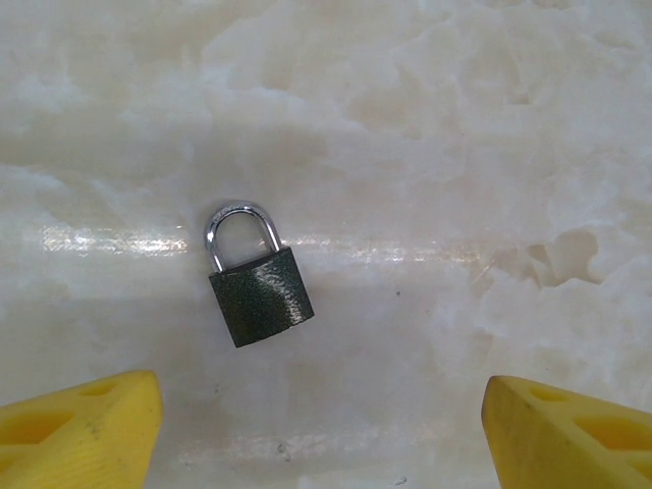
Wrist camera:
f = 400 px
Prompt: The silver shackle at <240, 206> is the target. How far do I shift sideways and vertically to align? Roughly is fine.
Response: 0.03 m to the left, 0.02 m up

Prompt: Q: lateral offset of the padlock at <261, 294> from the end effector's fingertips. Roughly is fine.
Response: 0.02 m to the left

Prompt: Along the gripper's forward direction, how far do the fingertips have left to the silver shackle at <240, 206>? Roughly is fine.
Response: 0.07 m

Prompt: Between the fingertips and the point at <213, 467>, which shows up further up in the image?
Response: the fingertips

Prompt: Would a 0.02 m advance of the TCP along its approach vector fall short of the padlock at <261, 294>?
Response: yep

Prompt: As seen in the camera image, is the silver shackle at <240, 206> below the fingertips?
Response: nope

